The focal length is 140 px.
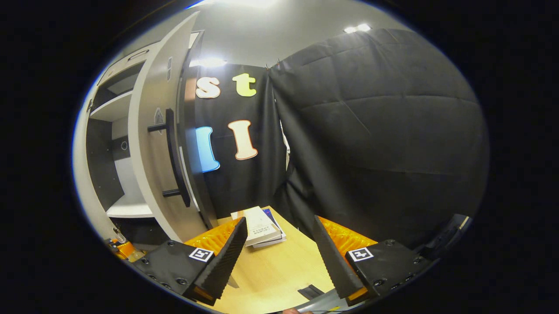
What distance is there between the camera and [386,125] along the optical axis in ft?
1.430

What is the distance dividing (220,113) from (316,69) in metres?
0.698

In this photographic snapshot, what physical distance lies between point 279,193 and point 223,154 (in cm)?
56.2

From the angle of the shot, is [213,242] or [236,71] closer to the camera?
[213,242]

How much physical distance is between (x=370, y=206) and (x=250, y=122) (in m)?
0.981

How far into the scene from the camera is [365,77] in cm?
43.0

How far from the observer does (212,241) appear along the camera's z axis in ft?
0.277

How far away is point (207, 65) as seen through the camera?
2.287 ft

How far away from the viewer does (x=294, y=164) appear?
1.036 meters

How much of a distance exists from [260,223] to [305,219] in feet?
1.705

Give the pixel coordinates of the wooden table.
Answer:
(280, 270)

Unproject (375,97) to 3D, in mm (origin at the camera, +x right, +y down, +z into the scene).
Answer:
(409, -309, 433)

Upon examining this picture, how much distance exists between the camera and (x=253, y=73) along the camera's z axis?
0.949 m

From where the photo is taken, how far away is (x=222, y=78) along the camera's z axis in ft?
2.664

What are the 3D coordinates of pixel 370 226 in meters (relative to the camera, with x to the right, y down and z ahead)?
(0.502, 0.422, 0.560)

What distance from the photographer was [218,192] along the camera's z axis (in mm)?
836

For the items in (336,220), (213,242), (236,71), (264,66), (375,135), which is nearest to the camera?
(213,242)

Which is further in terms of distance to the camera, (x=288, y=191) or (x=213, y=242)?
(x=288, y=191)
